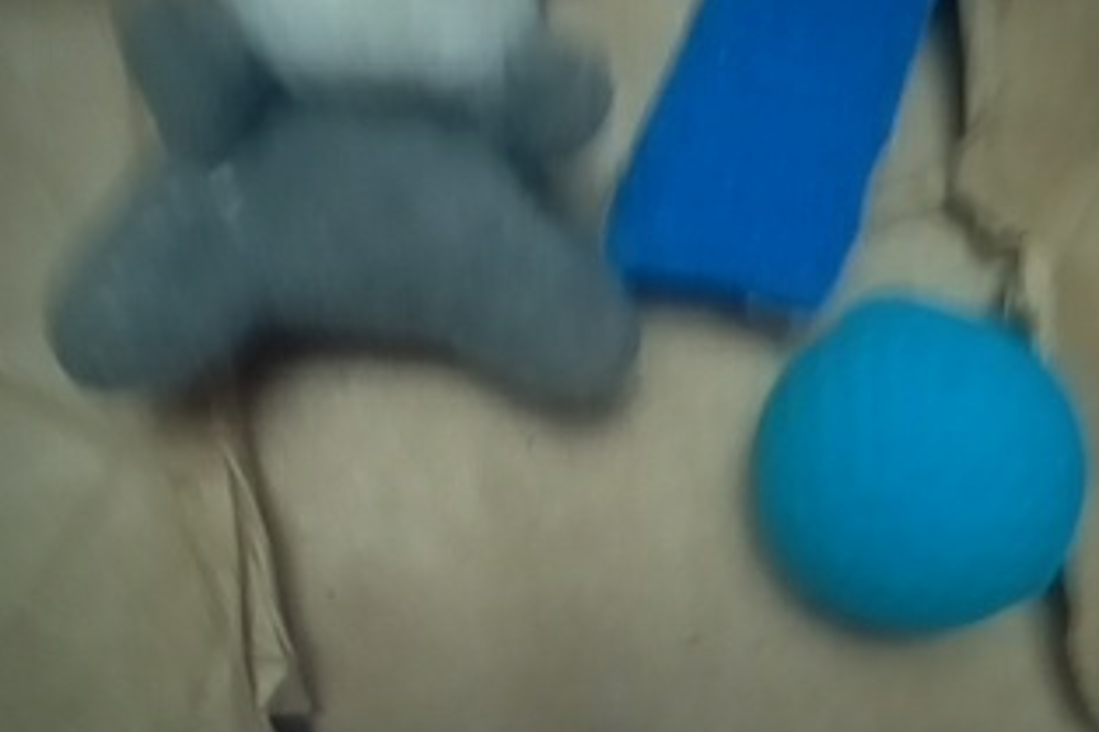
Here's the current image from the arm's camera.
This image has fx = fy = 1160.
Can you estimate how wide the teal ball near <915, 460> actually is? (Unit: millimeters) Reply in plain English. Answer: The teal ball near <915, 460> has a width of 39 millimeters.
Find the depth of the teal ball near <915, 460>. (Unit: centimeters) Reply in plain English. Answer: The teal ball near <915, 460> has a depth from the camera of 13.1 centimeters.
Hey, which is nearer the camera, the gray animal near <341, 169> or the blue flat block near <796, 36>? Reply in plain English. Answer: Looking at the gray animal near <341, 169> and the blue flat block near <796, 36>, what sits nearer the lens is the gray animal.
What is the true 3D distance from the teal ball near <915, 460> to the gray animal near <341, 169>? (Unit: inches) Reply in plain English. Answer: The Euclidean distance from the teal ball near <915, 460> to the gray animal near <341, 169> measures 2.7 inches.
